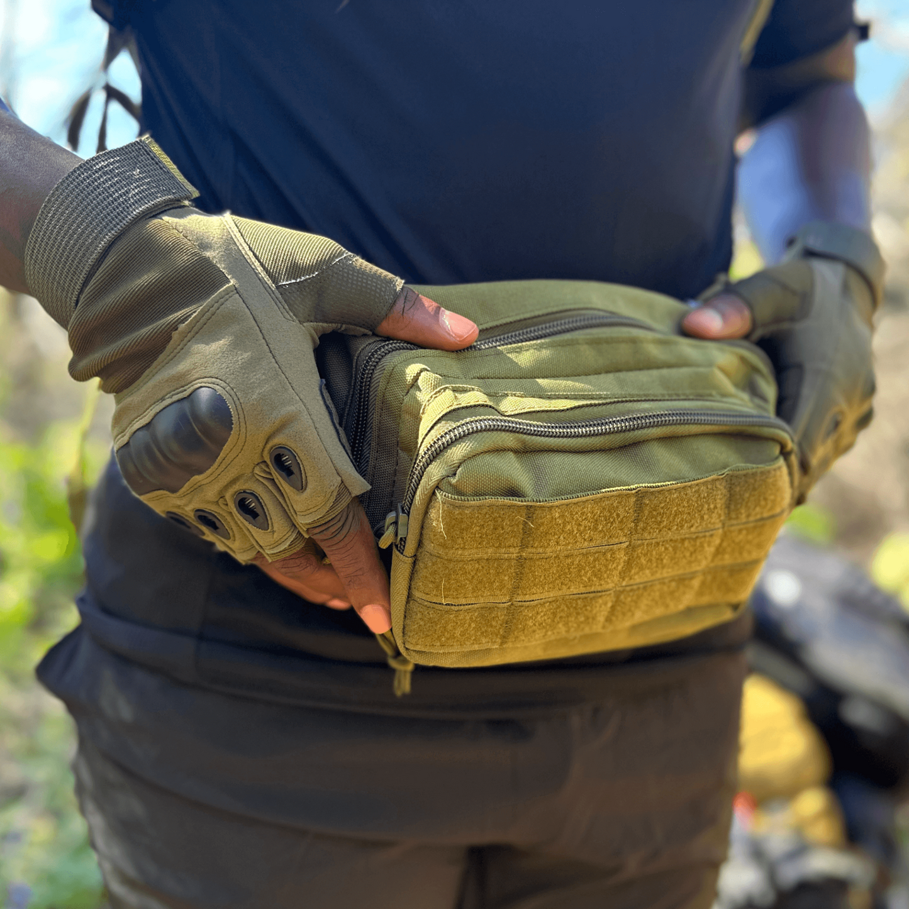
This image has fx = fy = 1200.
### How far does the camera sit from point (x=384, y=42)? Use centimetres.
59 centimetres

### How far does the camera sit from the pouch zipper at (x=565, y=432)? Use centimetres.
56 centimetres

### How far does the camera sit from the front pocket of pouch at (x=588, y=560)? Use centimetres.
57 centimetres

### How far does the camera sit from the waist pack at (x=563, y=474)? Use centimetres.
55 centimetres

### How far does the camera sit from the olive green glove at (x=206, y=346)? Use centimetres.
52 centimetres

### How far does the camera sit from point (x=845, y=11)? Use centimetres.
83 centimetres

